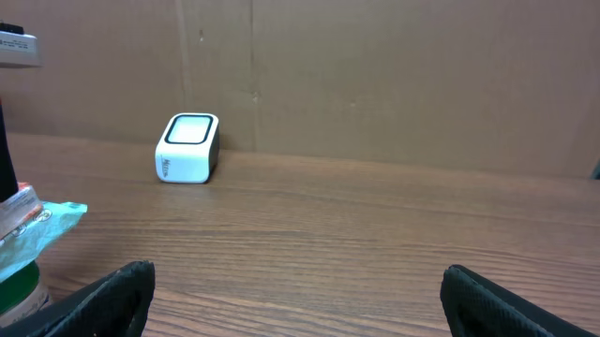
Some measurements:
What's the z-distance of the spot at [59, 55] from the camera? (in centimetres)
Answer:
63.3 cm
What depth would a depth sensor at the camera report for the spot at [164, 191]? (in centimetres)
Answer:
49.1 cm
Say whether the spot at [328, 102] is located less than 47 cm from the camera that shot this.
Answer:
no
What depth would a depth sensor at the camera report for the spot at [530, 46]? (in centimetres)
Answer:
50.0 cm
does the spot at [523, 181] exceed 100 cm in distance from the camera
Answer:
no
